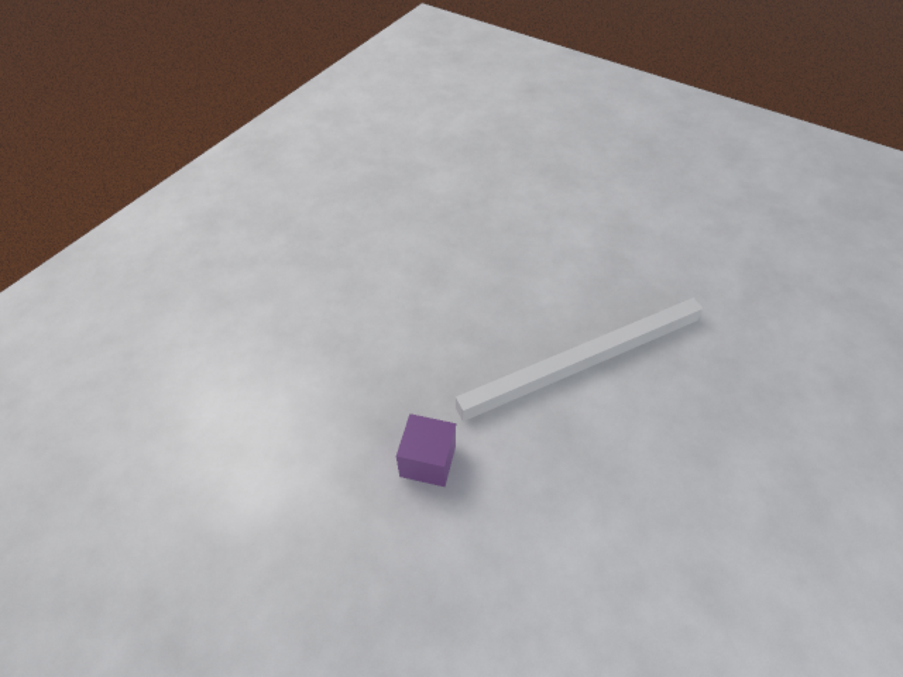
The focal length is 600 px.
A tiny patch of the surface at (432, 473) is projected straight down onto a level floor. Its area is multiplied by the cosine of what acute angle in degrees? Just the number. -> 90
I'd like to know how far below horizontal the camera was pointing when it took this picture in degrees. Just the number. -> 53
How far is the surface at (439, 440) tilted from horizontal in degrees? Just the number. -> 0
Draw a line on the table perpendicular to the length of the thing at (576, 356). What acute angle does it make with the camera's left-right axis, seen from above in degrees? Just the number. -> 65
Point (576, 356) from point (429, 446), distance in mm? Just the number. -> 178
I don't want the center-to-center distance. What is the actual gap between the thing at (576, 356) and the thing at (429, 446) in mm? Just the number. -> 26
